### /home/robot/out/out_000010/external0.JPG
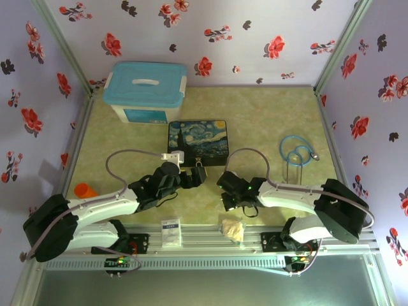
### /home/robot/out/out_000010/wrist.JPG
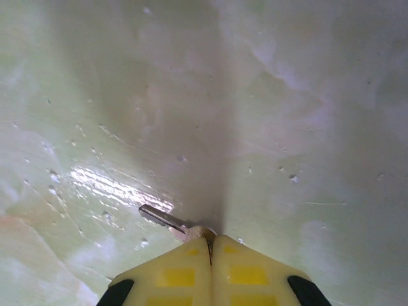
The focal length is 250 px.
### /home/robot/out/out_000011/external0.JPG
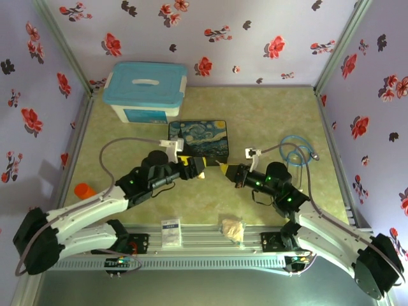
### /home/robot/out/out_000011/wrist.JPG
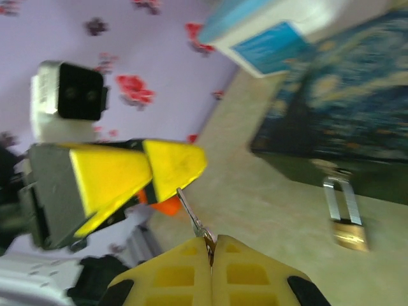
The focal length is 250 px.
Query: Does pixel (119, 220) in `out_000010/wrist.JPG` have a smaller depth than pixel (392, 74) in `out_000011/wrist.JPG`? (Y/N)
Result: Y.
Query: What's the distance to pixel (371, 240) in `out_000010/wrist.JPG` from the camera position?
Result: About 8.9 centimeters.
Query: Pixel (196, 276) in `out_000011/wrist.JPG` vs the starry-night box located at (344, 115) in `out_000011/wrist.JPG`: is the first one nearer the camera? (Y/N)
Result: Y.
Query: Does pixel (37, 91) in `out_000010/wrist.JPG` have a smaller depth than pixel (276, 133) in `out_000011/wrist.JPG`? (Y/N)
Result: Y.
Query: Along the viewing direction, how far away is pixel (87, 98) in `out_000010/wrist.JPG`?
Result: About 9.7 centimeters.
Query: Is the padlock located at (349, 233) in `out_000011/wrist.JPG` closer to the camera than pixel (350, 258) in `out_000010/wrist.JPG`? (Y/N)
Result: N.
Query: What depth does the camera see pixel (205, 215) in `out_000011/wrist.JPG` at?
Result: About 49.2 centimeters.
